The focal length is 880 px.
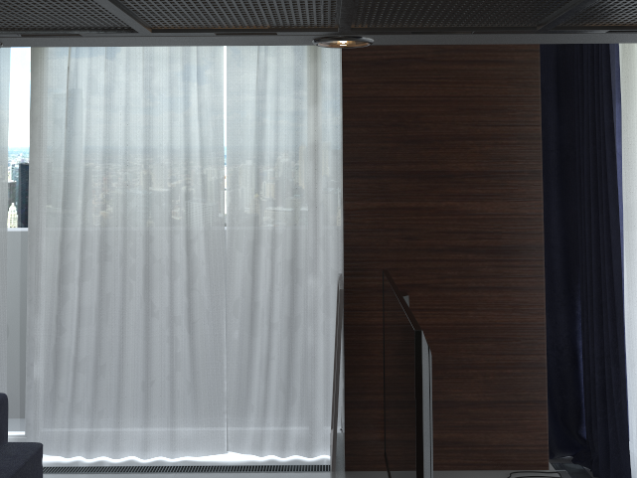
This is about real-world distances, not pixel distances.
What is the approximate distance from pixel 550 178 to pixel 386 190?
6.48 feet

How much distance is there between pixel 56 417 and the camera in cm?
528

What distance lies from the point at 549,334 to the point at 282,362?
156 cm

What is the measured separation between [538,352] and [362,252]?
789mm

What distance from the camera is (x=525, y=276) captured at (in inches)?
138

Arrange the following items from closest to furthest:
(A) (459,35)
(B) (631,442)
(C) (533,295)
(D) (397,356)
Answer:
1. (A) (459,35)
2. (D) (397,356)
3. (C) (533,295)
4. (B) (631,442)

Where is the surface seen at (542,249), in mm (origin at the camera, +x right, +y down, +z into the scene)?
(883, 40, 3501)

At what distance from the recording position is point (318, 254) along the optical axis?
17.0ft

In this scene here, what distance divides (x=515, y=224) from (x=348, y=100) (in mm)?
821

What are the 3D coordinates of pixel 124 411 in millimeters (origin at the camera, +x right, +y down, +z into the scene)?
(-1118, 983, 5282)

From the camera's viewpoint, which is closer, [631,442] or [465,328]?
[465,328]

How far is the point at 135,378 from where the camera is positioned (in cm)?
531

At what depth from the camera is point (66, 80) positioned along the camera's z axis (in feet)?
16.9

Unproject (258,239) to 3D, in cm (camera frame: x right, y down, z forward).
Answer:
(-35, 0, 516)

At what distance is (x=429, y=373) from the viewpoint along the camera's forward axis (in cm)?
226

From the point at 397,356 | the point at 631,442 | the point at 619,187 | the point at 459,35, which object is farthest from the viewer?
the point at 619,187

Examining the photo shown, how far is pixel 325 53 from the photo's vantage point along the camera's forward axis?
5141mm

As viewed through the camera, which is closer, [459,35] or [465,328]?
[459,35]

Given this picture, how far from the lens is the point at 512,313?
3524mm

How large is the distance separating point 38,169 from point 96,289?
2.58 feet

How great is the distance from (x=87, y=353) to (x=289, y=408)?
4.01ft

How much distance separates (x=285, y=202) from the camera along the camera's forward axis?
5.22 m
